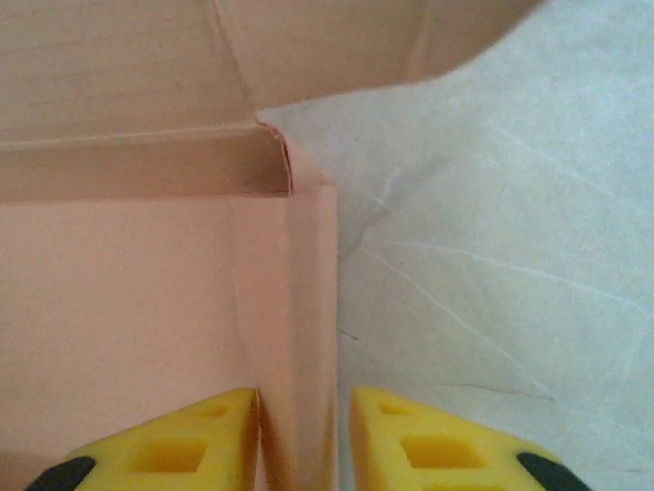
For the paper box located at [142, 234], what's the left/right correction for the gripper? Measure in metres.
Maybe 0.041 metres left.
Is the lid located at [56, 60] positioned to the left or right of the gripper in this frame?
The lid located at [56, 60]? left.
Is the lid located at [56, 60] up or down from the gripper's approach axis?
Move the gripper up.
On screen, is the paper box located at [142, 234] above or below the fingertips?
In the image, the paper box located at [142, 234] is above the fingertips.
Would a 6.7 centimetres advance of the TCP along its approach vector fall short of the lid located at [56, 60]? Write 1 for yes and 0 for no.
0
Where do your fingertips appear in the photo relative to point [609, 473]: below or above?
In the photo, the fingertips are above point [609, 473].
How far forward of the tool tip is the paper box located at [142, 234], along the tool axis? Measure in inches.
1.3 inches ahead.
